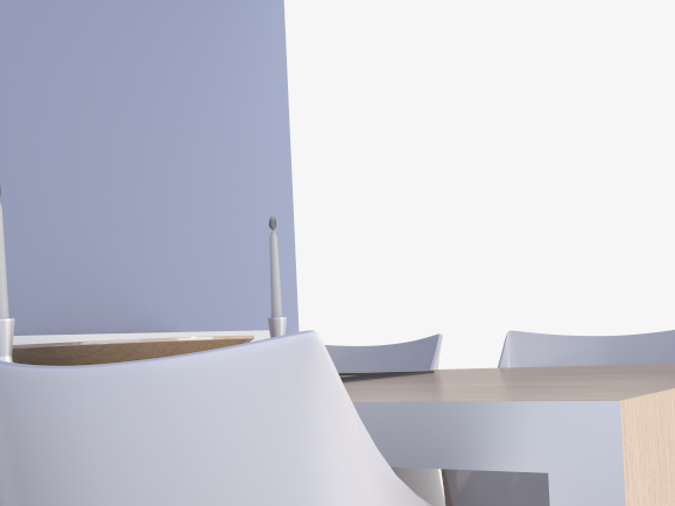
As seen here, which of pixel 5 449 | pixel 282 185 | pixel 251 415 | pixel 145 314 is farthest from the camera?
pixel 282 185

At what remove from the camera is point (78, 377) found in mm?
881

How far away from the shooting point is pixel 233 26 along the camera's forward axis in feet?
14.9

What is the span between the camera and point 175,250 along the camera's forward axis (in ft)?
13.3

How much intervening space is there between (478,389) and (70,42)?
2.83 m

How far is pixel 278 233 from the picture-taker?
4.69m

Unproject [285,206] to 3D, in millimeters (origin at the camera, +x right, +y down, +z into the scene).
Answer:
(-242, -210, 4759)

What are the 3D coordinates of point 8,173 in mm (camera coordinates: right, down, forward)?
(-1084, -266, 3358)

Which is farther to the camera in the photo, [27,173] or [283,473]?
[27,173]

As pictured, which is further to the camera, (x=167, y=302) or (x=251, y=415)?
(x=167, y=302)

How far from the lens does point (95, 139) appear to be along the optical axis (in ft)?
12.2

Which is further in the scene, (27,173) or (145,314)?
(145,314)

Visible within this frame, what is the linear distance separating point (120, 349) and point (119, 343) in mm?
17

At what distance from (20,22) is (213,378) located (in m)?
2.94

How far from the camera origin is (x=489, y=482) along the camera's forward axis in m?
2.16

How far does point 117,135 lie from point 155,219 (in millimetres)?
359

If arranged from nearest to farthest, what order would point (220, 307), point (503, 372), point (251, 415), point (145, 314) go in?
point (251, 415) < point (503, 372) < point (145, 314) < point (220, 307)

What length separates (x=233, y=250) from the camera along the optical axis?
4.39 m

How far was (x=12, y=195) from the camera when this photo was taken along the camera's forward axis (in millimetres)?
3360

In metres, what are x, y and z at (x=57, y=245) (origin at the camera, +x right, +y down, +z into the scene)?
(-0.97, -0.03, 3.52)

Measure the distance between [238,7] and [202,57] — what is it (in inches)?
15.2

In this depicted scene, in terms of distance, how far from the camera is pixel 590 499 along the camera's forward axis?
0.95 meters

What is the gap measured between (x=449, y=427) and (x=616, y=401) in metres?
0.16
